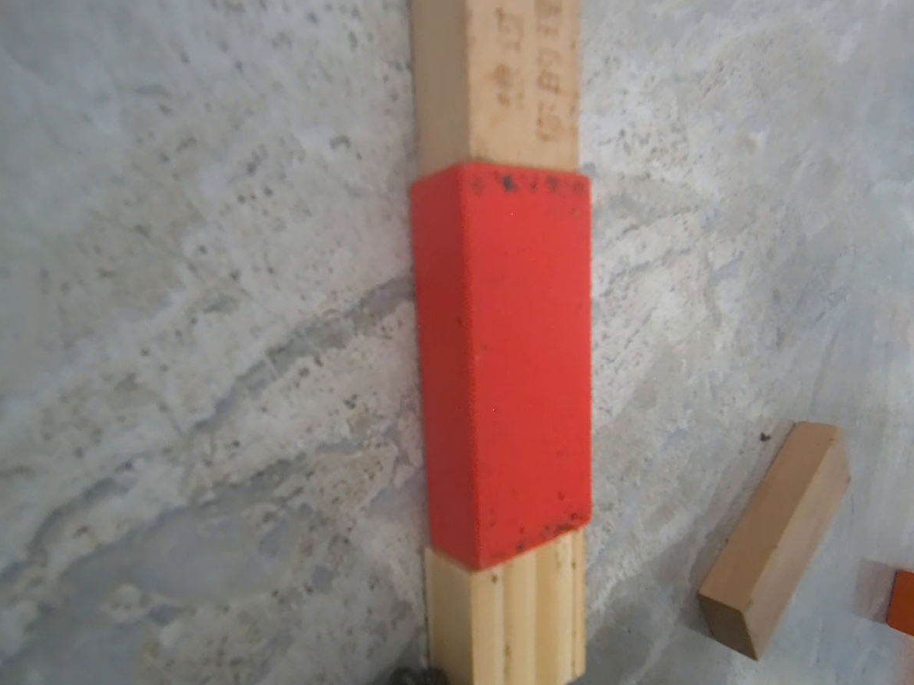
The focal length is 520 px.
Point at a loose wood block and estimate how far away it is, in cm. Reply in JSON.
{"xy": [772, 540], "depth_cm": 15.4}
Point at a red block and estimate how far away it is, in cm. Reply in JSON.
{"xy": [502, 364], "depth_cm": 8.0}
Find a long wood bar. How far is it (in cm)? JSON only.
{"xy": [496, 43], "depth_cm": 7.3}
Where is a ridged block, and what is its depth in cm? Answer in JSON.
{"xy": [515, 630], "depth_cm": 8.9}
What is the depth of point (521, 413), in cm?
8.4
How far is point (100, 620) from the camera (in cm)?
6.7
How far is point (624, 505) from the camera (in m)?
0.13
